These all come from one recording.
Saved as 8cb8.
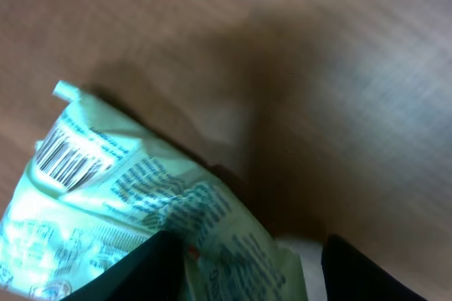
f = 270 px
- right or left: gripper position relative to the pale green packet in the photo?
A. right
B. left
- A
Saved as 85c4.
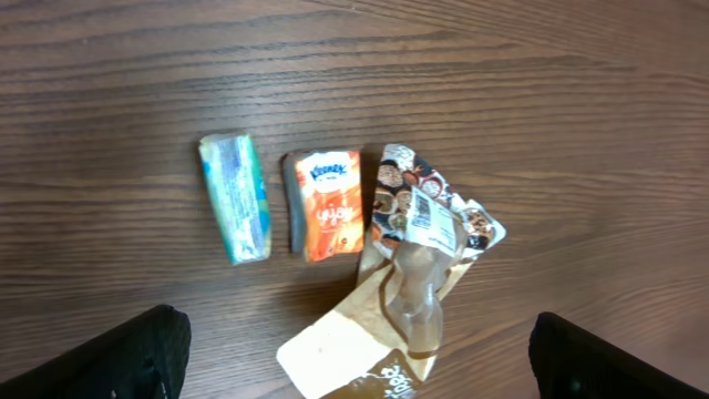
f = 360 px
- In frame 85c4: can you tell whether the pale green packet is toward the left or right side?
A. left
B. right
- A
